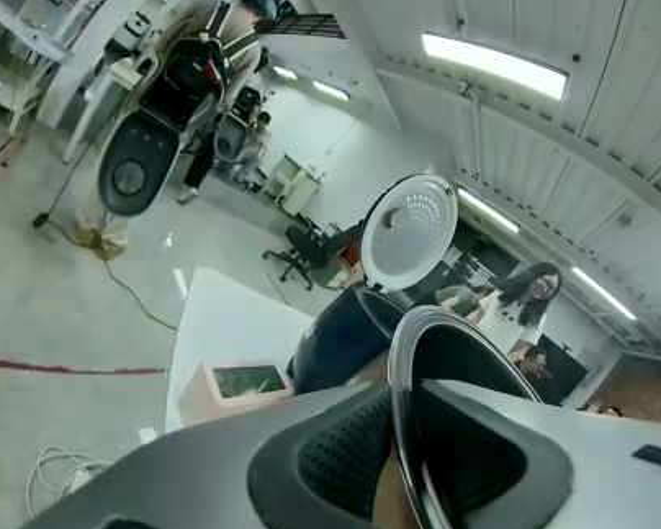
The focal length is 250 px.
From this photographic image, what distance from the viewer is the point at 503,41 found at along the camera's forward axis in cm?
122.2

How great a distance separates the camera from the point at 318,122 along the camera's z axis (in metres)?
4.482

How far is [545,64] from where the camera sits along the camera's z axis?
2.772ft

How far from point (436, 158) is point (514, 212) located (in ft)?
5.042

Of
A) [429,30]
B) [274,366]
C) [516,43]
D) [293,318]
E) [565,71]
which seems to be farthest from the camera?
[429,30]

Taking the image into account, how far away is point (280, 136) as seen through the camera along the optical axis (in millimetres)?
4839

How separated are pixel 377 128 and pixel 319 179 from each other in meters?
1.332

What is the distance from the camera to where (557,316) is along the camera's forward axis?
133.74 inches

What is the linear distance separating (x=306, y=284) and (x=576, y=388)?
5.284m

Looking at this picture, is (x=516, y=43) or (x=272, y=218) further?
(x=272, y=218)

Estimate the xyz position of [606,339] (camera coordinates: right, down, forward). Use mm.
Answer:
(5104, 1559, 2745)

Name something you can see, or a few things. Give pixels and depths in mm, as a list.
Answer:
- small pink box (231,387): 305 mm

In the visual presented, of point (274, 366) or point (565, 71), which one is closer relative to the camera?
point (274, 366)

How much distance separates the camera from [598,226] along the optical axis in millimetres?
1800

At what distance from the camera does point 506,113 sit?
5.575ft

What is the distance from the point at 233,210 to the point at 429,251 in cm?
323.3

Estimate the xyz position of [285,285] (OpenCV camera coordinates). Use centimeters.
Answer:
(-46.6, 21.8, 263.2)

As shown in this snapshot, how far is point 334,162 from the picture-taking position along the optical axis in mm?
4190
